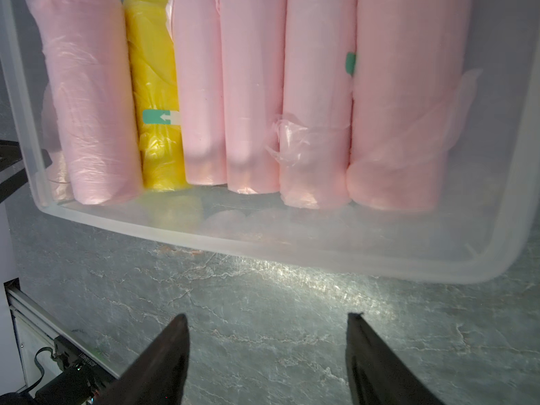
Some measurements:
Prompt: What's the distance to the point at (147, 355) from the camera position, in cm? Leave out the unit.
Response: 7.3

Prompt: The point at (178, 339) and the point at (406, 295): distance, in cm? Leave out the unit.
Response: 16.2

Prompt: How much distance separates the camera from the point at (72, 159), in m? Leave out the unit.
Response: 0.153

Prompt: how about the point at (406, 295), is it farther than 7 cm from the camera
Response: yes

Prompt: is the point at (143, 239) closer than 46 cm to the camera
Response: yes

